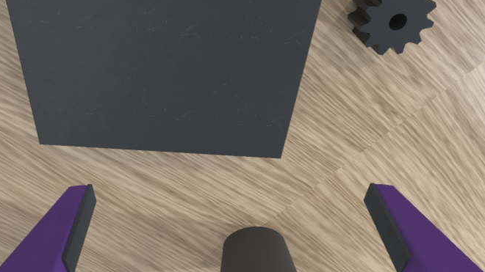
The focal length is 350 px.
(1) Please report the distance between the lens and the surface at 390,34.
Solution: around 21.2 cm
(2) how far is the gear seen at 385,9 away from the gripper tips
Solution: around 14.8 cm
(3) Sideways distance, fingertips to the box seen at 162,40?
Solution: 3.3 cm left
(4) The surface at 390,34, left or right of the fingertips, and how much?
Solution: 10.2 cm right
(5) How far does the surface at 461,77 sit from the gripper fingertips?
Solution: around 22.0 cm
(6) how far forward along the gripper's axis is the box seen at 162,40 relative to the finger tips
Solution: around 9.5 cm
